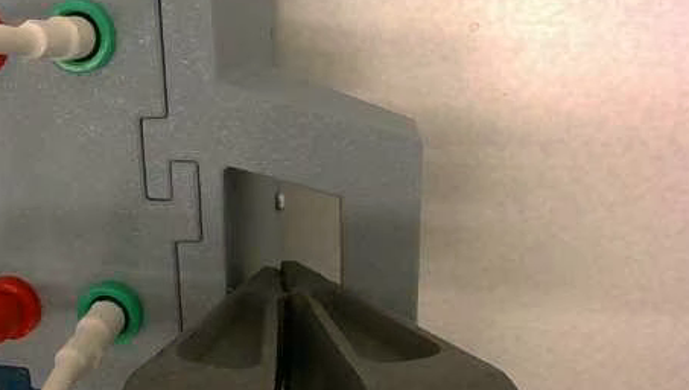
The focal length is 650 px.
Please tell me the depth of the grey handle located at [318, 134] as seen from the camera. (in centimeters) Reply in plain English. That's 11.9 centimeters.
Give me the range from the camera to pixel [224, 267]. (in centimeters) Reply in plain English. About 12.8 centimeters from the camera.
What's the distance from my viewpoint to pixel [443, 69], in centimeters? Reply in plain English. Depth: 20.1 centimeters.
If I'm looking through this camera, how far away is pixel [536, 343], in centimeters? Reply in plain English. I'd estimate 22.7 centimeters.
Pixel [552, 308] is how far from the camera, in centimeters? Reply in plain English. It's 22.3 centimeters away.
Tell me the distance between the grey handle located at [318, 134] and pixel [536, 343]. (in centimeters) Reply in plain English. About 14.0 centimeters.
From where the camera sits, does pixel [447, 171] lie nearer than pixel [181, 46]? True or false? False
